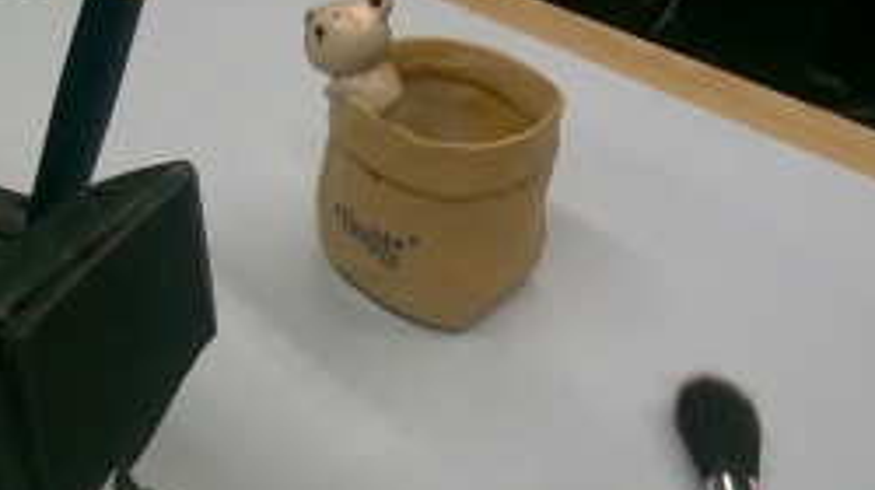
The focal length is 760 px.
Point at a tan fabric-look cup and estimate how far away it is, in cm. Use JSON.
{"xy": [435, 166], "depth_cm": 22.6}
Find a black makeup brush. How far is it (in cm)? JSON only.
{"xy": [719, 428], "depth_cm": 22.2}
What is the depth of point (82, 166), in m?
0.12
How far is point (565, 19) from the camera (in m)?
0.56
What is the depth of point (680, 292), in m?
0.29
